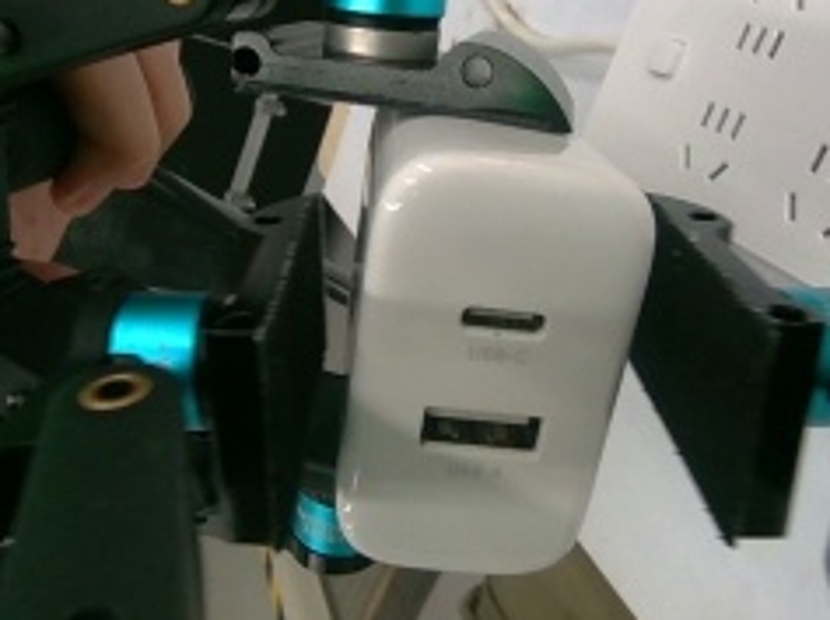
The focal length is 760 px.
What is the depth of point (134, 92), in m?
0.15
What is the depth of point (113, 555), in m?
0.06
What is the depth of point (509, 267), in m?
0.07
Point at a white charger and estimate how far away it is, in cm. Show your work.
Location: (506, 232)
Endpoints: (354, 332), (621, 366)
Apparent size = √((621 - 354)² + (366 - 332)²) = 269 px
Physical size ≈ 2.8 cm
Distance from the camera = focal length · physical size / apparent size = 760 · 2.8 / 269 = 7.9 cm
